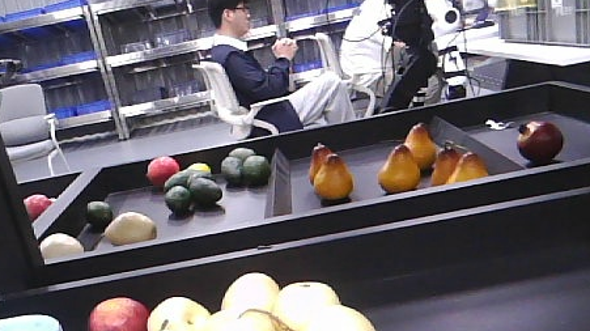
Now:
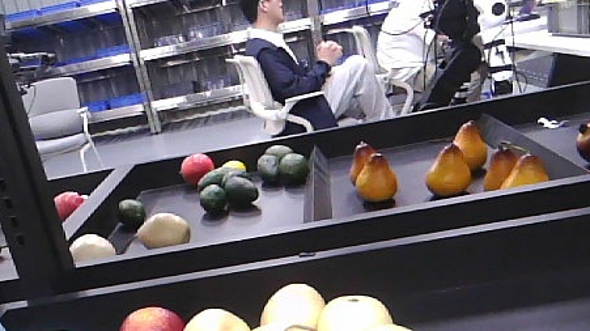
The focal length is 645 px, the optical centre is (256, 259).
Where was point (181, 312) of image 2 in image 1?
[146, 301]
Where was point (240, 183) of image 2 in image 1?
[204, 184]
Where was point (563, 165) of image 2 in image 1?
[502, 162]
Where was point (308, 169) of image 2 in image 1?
[269, 170]
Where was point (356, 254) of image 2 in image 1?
[310, 246]
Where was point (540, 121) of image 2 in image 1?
[488, 122]
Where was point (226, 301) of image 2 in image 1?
[189, 290]
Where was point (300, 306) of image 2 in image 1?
[257, 293]
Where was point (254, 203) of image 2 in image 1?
[218, 203]
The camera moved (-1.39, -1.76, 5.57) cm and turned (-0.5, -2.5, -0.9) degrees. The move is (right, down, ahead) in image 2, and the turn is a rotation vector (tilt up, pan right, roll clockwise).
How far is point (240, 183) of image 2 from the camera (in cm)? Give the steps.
In image 1: (204, 184)
Lens distortion: small
Corrected for the turn = (204, 184) rotated by (0.5, 2.5, 0.9) degrees = (233, 178)
Disparity in x = 233 − 240 = -7 px, too small to triangulate
Depth by eye ≈ 130.6 cm
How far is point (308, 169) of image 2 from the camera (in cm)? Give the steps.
In image 1: (269, 170)
Lens distortion: small
Corrected for the turn = (269, 170) rotated by (0.5, 2.5, 0.9) degrees = (299, 165)
Disparity in x = 299 − 308 = -9 px, too small to triangulate
Depth by eye ≈ 140.7 cm
